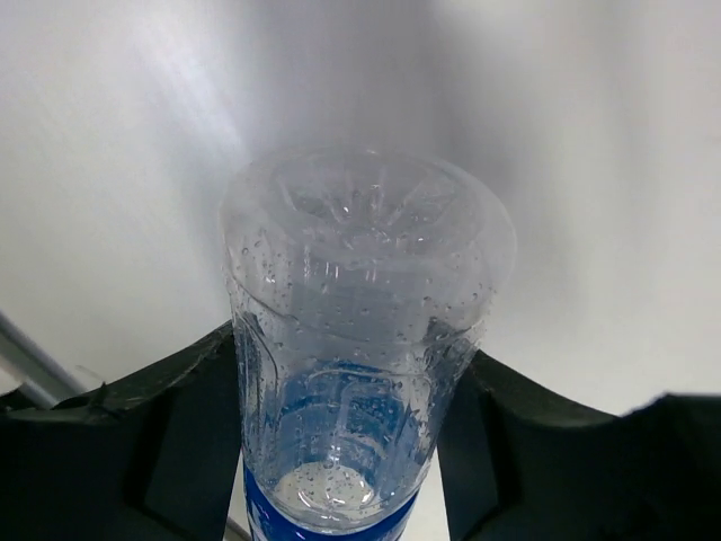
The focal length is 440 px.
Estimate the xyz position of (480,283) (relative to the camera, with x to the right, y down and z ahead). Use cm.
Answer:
(4.7, 0.3, 17.4)

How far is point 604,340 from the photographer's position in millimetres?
197

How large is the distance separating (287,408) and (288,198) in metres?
0.07

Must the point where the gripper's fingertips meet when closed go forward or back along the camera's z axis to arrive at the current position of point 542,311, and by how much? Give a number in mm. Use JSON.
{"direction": "forward", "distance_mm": 39}

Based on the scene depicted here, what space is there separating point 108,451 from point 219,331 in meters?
0.07

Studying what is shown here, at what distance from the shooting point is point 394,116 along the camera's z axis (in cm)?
14.6

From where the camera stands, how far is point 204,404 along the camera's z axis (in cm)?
9.8

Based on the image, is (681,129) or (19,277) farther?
(19,277)

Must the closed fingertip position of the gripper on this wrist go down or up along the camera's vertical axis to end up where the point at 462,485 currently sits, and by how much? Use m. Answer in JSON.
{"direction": "down", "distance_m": 0.030}

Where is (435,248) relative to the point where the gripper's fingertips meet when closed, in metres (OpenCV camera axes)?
(0.034, -0.026, 0.014)

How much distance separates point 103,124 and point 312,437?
4.92 inches

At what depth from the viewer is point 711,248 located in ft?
0.56

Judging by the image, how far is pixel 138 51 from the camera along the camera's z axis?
13.7cm

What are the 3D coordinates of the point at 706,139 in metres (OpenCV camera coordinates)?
(0.116, -0.045, 0.146)

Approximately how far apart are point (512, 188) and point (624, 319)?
84mm

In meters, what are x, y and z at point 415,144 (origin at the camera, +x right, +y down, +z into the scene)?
(0.019, -0.044, 0.151)

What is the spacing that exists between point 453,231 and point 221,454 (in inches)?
4.19

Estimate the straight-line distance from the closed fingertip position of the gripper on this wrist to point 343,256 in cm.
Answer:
2.4

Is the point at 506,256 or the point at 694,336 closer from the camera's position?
the point at 506,256

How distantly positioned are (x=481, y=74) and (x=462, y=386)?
9.7cm

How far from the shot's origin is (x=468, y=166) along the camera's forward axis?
0.15 meters

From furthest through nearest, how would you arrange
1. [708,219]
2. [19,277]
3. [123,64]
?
[19,277] > [708,219] > [123,64]

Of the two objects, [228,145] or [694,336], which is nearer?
[228,145]

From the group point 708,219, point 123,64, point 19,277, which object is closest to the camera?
point 123,64

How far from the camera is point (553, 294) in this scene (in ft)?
0.60

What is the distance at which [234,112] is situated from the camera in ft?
0.48

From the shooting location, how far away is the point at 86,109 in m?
0.15
